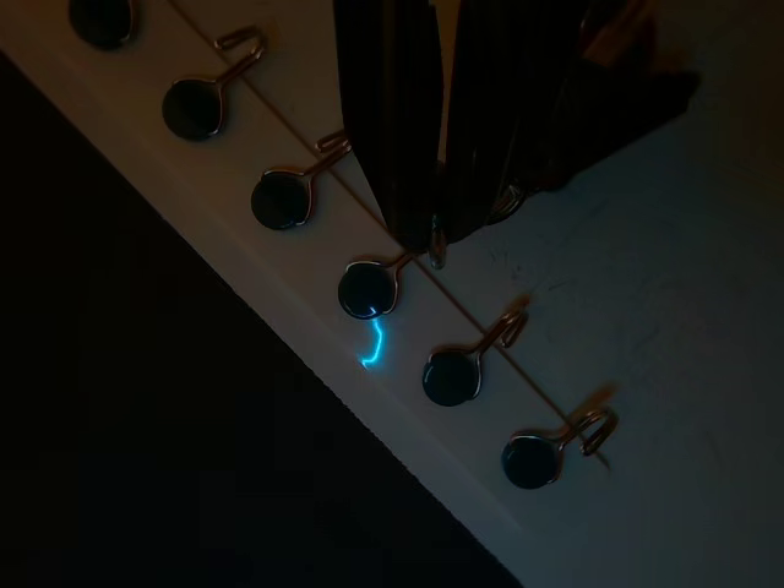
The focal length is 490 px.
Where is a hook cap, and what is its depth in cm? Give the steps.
Position in the image: (365, 289)
Opposite edges: (338, 290), (395, 290)
Span in the image = 395 - 338 = 57 px
Real span ~ 2.0 cm
Distance from the camera = focal length * real span / span in the image = 490 * 2.0 / 57 = 17.2 cm
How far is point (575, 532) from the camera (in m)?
0.19
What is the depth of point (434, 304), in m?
0.17
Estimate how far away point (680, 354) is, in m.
0.17
